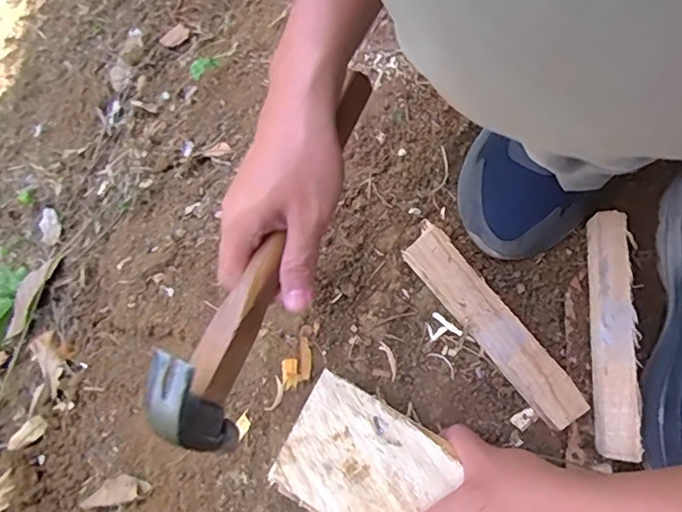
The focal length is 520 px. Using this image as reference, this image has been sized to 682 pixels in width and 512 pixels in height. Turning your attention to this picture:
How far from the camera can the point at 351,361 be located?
0.46 metres

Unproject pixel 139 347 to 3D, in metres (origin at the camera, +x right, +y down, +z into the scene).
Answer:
(-0.242, 0.110, 0.640)

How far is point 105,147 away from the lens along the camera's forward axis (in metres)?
0.92

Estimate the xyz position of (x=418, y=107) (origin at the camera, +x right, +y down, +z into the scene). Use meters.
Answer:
(0.080, -0.152, 0.532)

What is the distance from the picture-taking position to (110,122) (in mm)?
931

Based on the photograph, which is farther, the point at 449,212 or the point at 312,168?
the point at 449,212

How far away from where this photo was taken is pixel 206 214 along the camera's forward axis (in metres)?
0.62

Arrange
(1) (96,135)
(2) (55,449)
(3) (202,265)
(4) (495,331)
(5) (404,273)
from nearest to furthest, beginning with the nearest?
1. (4) (495,331)
2. (5) (404,273)
3. (3) (202,265)
4. (2) (55,449)
5. (1) (96,135)

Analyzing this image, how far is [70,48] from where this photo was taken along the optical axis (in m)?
1.32

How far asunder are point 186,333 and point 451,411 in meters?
0.29

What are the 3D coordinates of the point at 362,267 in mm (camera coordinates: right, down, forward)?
(21, 11, 491)

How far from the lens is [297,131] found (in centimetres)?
31.6

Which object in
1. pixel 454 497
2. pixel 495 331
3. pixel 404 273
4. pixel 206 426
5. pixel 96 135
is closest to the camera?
pixel 206 426

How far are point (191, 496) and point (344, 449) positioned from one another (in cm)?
17.8

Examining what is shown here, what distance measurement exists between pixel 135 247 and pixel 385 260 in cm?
36.2

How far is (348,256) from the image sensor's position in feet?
1.63

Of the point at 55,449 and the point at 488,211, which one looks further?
the point at 55,449

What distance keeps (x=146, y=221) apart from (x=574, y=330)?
52.6cm

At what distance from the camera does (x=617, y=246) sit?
0.41 meters

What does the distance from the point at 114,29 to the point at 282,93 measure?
2.987ft

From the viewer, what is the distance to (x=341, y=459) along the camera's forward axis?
391 mm

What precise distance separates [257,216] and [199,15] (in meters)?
0.68

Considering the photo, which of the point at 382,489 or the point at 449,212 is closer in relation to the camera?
the point at 382,489
